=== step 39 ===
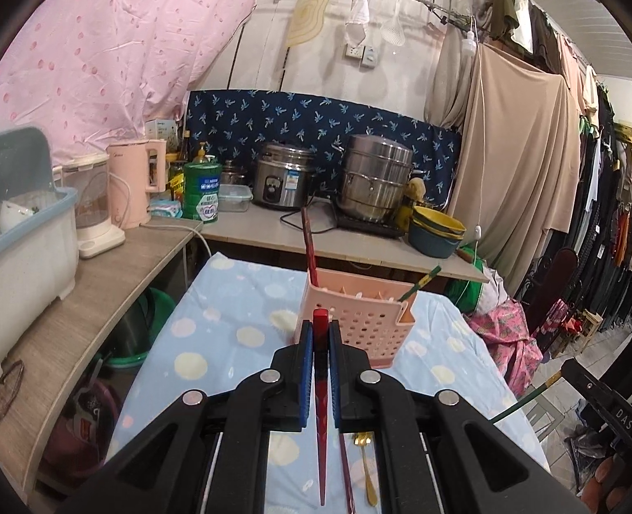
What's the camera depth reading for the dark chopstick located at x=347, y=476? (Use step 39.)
approx. 0.222 m

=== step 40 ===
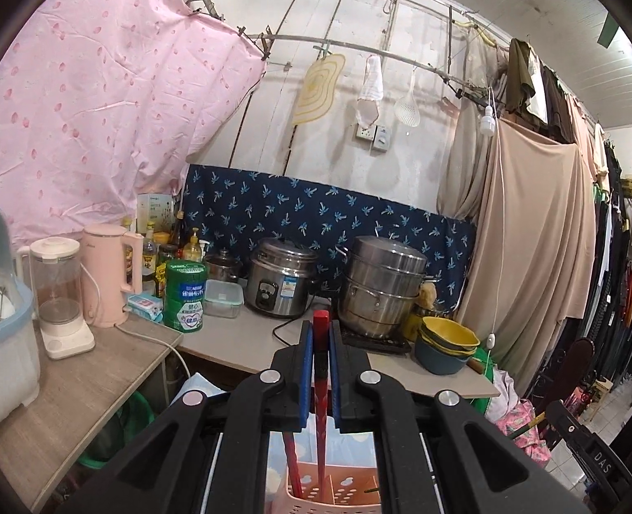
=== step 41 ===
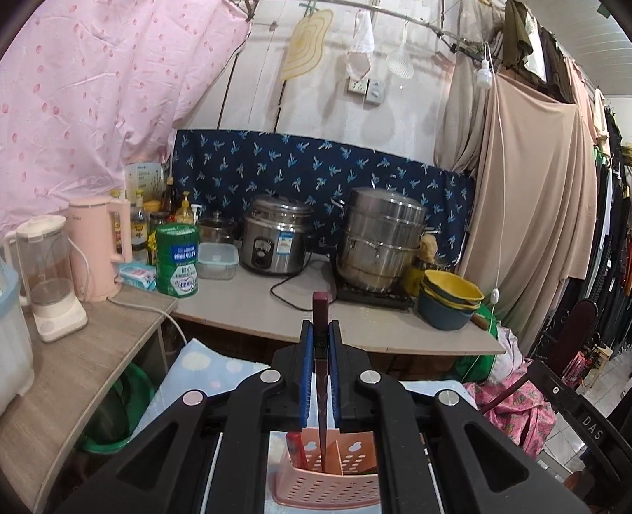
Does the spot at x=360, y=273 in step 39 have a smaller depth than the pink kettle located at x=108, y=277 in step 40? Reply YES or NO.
NO

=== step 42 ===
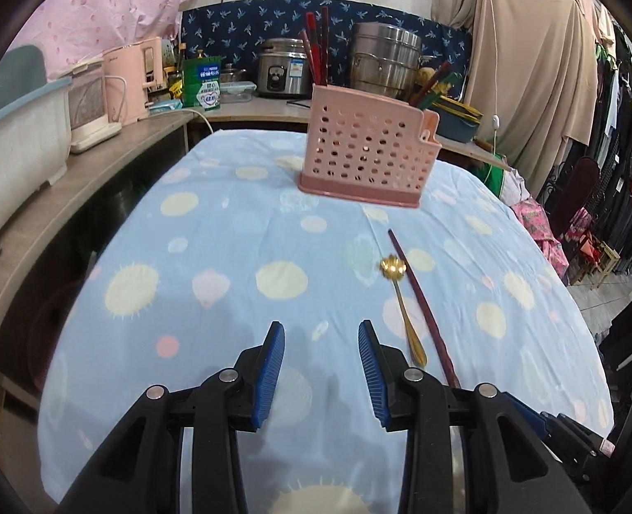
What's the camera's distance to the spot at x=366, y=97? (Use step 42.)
approx. 0.247 m

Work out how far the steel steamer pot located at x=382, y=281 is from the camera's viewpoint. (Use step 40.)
approx. 0.775 m

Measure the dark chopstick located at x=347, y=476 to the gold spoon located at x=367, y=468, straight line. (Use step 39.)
approx. 0.031 m

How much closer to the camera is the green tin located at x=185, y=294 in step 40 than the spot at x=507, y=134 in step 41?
0.214 m

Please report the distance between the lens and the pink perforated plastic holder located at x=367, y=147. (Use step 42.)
approx. 0.299 m

